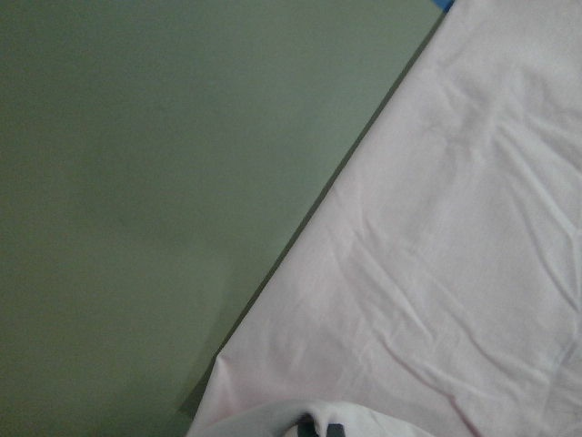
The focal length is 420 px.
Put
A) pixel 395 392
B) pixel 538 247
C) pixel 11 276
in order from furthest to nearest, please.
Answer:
pixel 538 247 → pixel 395 392 → pixel 11 276

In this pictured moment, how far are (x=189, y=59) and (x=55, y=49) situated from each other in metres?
0.073

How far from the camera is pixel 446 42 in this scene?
0.271 meters

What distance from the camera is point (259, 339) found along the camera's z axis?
0.807 feet

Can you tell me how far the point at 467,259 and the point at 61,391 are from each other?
0.250m

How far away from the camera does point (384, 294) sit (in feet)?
0.850

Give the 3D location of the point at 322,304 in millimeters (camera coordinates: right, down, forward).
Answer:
(18, 50, 253)

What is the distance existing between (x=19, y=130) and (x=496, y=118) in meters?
0.286

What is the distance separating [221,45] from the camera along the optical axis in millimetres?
250

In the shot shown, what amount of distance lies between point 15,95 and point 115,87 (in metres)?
0.053

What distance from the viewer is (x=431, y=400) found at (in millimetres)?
261

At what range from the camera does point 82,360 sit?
23.1 cm

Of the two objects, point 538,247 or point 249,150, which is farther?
point 538,247

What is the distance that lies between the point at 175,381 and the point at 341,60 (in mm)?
213

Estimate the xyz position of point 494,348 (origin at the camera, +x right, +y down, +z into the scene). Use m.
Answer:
(0.130, 0.082, 0.271)

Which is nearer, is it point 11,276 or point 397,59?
point 11,276

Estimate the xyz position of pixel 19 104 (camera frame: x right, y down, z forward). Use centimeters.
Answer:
(-14.9, -6.4, 23.0)

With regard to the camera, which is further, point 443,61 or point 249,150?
point 443,61

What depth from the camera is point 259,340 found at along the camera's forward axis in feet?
0.807

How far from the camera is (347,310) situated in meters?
0.255

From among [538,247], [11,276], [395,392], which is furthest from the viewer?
[538,247]

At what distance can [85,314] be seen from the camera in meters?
0.232

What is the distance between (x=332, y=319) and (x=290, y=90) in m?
0.139
